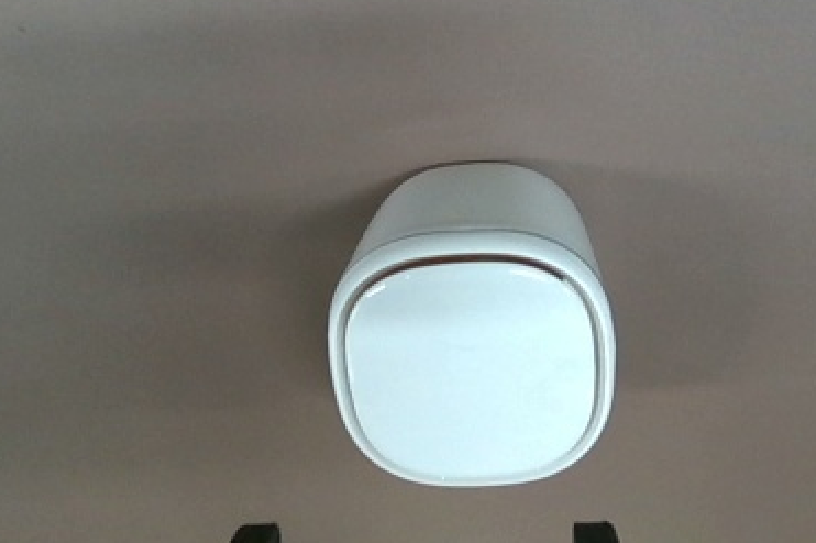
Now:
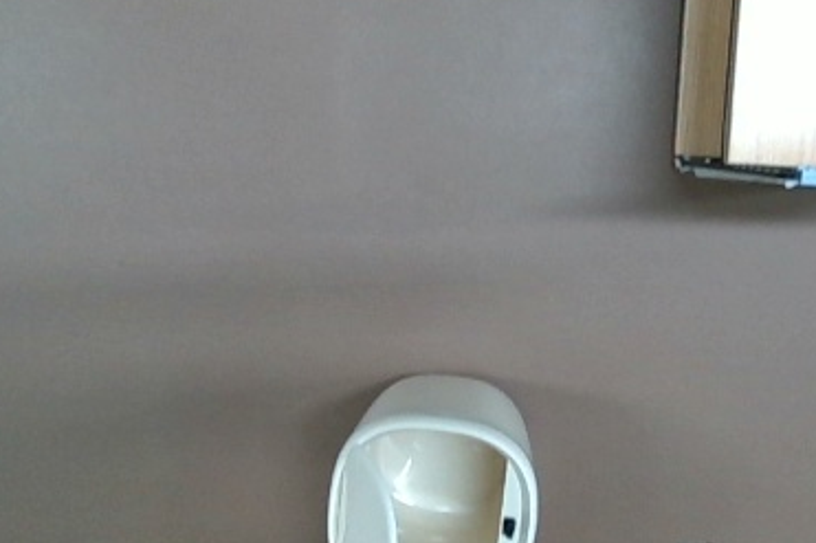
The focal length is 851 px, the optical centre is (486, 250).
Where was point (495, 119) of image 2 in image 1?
out of view
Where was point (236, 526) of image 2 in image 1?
[223, 362]
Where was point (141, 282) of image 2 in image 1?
[42, 55]
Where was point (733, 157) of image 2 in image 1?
out of view
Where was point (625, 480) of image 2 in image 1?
[719, 286]
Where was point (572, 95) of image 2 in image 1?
out of view
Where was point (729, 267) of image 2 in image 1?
out of view
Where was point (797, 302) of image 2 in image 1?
out of view
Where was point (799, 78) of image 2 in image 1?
out of view
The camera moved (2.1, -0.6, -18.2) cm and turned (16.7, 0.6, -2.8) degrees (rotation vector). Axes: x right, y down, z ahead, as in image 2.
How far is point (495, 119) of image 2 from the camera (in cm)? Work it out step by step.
Match in image 1: out of view, so can't triangulate
Estimated depth ≈ 63.1 cm
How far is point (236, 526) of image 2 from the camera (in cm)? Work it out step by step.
Match in image 1: (223, 362)
Lens distortion: small
Corrected for the turn = (223, 362) rotated by (-16.7, -0.6, 2.8) degrees = (178, 618)
Disparity in y = 618 − 526 = 92 px
Pixels from centre = 618 − 250 = 368 px
Depth = (focal length × move down − pixels from centre × move ahead) / disparity = (851 × (-0.6) − 368 × (-18.2)) / 92 = (-510.6 − (-6697.6)) / 92 = 6187 / 92 = 67.2 cm
